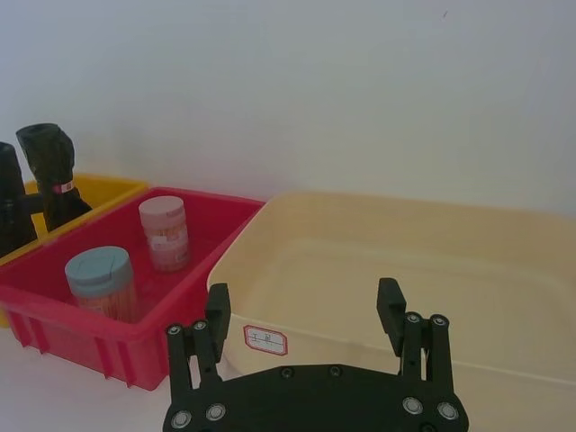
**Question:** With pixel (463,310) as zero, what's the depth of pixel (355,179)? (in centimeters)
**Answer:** 7.8 centimetres

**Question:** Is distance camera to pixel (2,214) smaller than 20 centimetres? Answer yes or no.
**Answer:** no

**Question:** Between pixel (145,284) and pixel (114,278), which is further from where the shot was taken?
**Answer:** pixel (145,284)

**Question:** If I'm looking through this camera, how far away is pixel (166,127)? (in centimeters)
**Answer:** 48.0 centimetres

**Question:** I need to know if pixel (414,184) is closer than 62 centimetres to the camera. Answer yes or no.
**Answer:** yes

